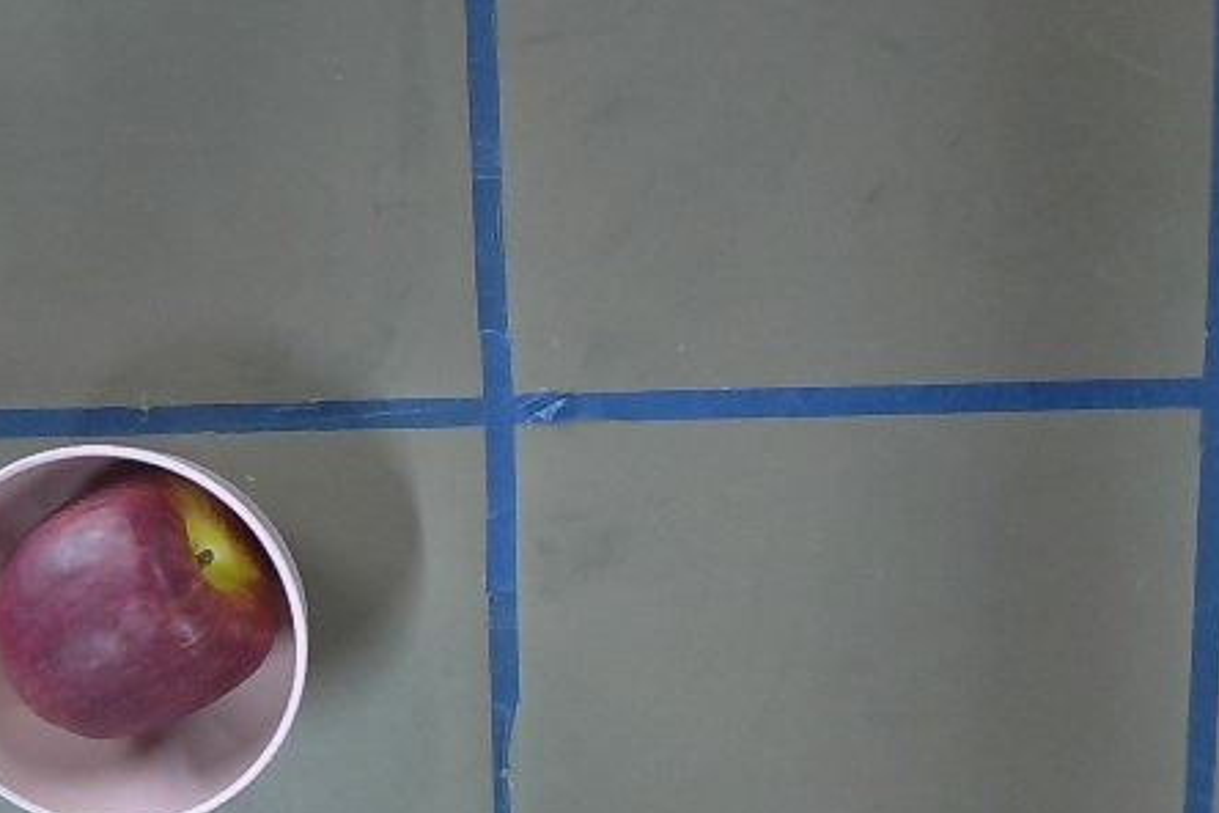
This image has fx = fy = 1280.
Input: how wide would u say the apple at 138,602 is
Output: approximately 8.2cm
